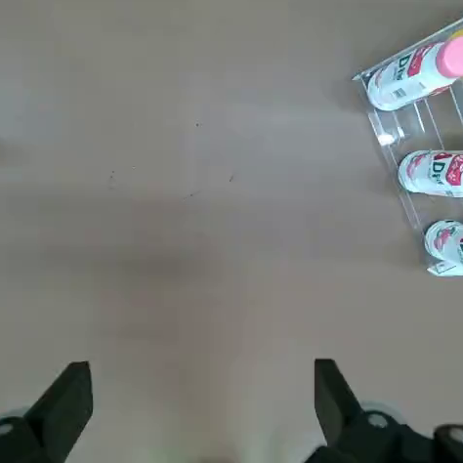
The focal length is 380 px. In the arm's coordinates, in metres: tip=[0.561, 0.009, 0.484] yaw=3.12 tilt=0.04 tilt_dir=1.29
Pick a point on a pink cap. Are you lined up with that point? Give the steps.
Pink cap: at (458, 55)
Going straight down, the gripper lands at: (226, 217)
Error right in the image ≈ 0.254 m
Error up in the image ≈ 0.197 m
Image right, in the arm's axes = (cos(yaw), sin(yaw)) = (cos(3.12), sin(3.12)) = (-1.000, 0.022)
Image up, in the arm's axes = (-sin(yaw), cos(yaw)) = (-0.022, -1.000)
Move = error right · image right + error up · image up = 0.254 · (-1.000, 0.022) + 0.197 · (-0.022, -1.000) = (-0.258, -0.191) m
New position = tip + move = (0.561, 0.009) + (-0.258, -0.191) = (0.303, -0.182) m
Length of the move = √((-0.258)² + (-0.191)²) = 0.321 m
Lined up (within 0.02 m)? 0.321 ≥ 0.02, so no
